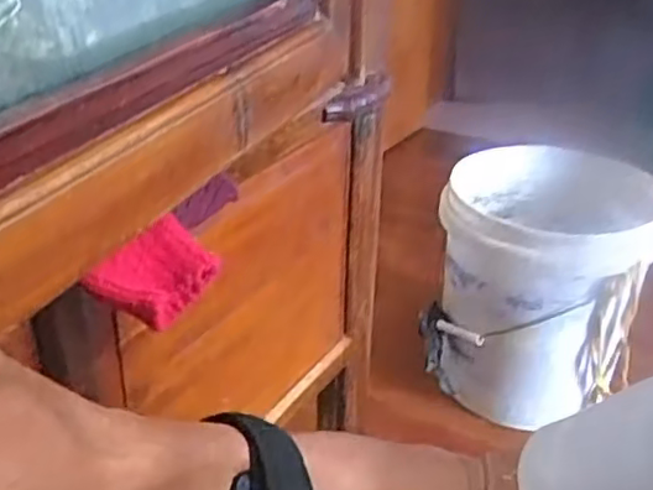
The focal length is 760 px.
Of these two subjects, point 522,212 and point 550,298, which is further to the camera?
point 522,212

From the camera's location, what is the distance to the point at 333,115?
56.0 cm

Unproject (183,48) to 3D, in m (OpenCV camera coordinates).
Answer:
(-0.069, -0.094, 0.365)

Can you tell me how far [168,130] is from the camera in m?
0.358

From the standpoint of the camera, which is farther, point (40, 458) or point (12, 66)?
point (12, 66)

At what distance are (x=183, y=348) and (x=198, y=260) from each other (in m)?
0.109

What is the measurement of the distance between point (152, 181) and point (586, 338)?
2.492 ft

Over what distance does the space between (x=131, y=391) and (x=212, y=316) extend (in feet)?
0.232

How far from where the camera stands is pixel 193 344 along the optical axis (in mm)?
493

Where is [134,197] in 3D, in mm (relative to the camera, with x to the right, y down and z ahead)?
(-88, -22, 347)

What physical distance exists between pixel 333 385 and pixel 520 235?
383 mm

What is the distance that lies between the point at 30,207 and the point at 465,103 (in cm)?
166.6

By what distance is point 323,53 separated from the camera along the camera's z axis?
50.8 cm

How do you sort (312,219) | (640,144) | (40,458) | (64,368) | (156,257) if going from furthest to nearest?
1. (640,144)
2. (312,219)
3. (64,368)
4. (156,257)
5. (40,458)

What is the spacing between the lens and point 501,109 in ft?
6.302

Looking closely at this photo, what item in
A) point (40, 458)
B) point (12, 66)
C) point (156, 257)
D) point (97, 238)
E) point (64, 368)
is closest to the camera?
point (40, 458)

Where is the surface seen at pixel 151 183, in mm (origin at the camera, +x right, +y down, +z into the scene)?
(-82, -29, 356)

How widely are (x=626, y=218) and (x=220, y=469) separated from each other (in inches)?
37.57

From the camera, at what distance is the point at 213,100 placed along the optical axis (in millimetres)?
390

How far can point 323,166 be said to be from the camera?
58.4 cm

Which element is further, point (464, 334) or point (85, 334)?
point (464, 334)

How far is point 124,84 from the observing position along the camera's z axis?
339 millimetres

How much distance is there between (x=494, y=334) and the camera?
103.1 centimetres
